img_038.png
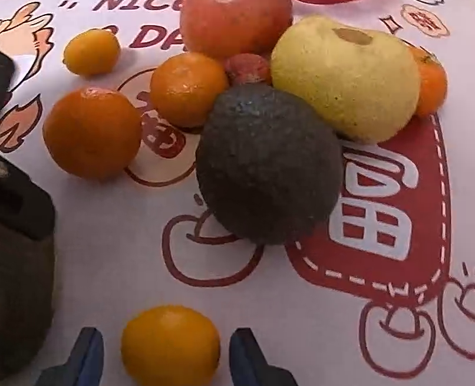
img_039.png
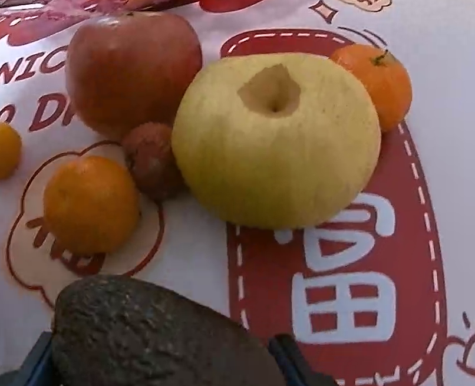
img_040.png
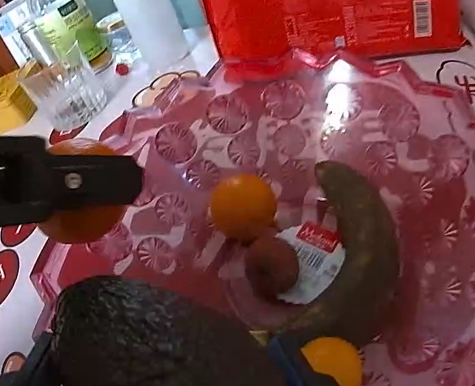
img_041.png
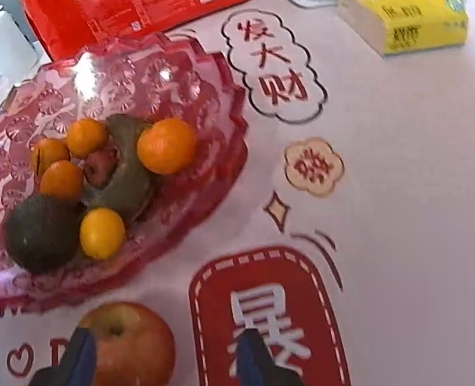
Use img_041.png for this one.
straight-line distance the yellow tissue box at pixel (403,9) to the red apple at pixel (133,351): 401 millimetres.
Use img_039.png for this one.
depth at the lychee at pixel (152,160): 138 millimetres.
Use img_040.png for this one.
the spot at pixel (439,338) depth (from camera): 146 millimetres.
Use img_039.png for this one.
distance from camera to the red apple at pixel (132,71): 139 millimetres.
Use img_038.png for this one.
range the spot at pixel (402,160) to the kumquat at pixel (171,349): 156 millimetres.
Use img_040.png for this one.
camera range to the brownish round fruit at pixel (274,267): 192 millimetres.
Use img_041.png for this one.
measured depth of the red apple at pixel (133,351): 177 millimetres.
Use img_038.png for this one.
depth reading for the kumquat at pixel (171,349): 106 millimetres.
